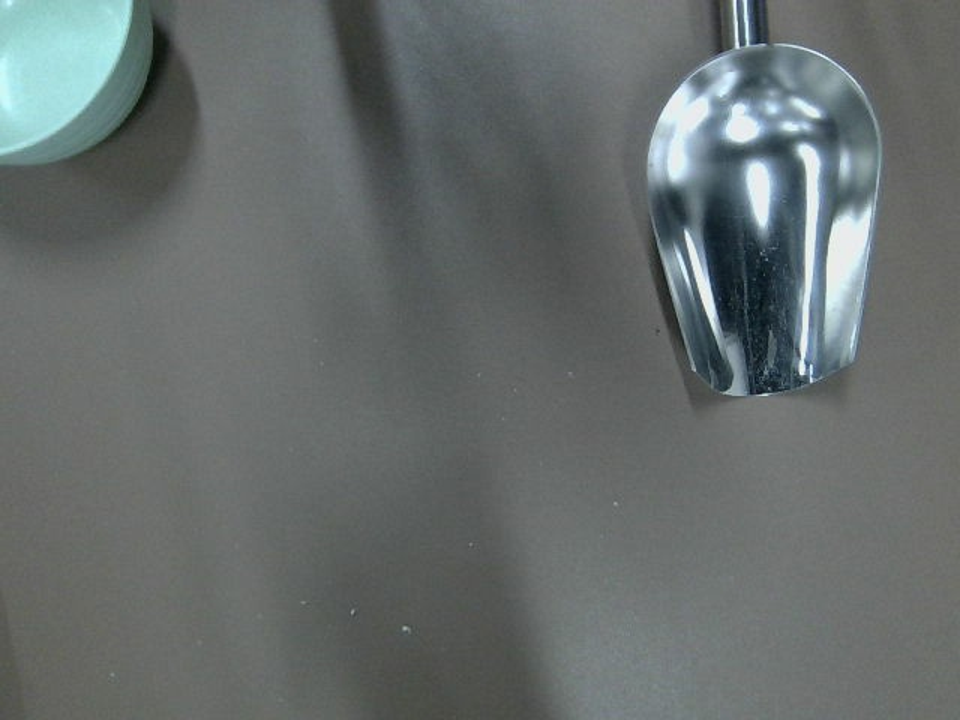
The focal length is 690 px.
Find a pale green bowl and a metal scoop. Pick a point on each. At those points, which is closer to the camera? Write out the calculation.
Pale green bowl: pixel (75, 56), depth ≈ 35.8 cm
Metal scoop: pixel (765, 168), depth ≈ 29.2 cm
Compare the depths: 29.2 < 35.8
Closer to the camera: metal scoop
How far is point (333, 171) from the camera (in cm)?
34.6
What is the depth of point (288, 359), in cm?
34.1
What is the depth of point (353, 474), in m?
0.333
